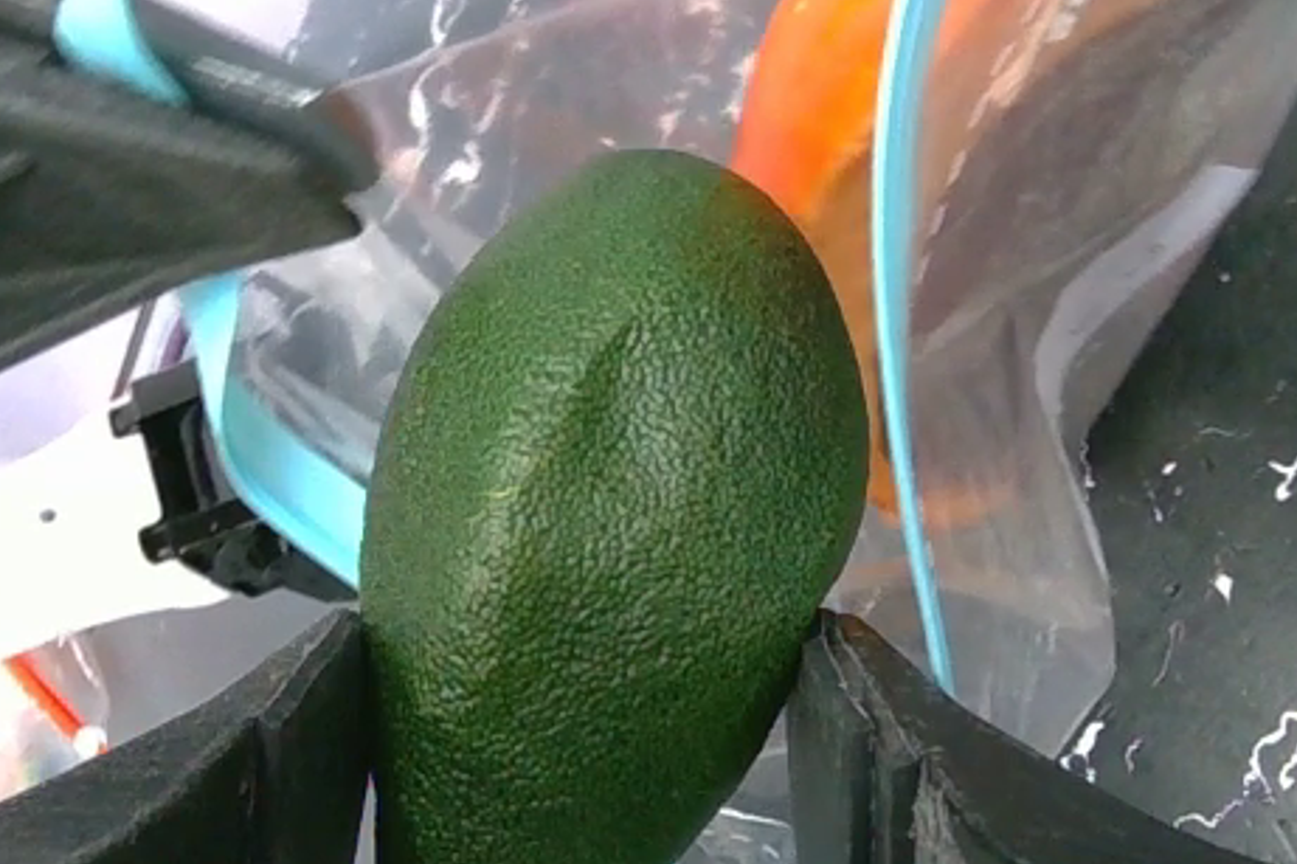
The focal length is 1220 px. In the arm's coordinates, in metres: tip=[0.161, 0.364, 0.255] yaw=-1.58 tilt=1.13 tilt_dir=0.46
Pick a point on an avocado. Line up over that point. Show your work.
Avocado: pixel (623, 429)
Where the gripper would land: (1221, 601)
Offset right in the picture ≈ 0.024 m (measured parallel to the ground, though from here the point appears left of the landing spot)
Offset up in the picture ≈ 0.022 m
Picture right, in the arm's axes = (cos(yaw), sin(yaw)) = (cos(-1.58), sin(-1.58)) = (-0.009, -1.000)
Picture up, in the arm's axes = (-sin(yaw), cos(yaw)) = (1.000, -0.009)
Move = offset right × picture right + offset up × picture up = 0.024 × (-0.009, -1.000) + 0.022 × (1.000, -0.009) = (0.022, -0.024) m
New position = tip + move = (0.161, 0.364) + (0.022, -0.024) = (0.183, 0.340) m
Length of the move = √(0.022² + (-0.024)²) = 0.033 m
Lined up before moving (within 0.02 m)? 0.033 ≥ 0.02, so no
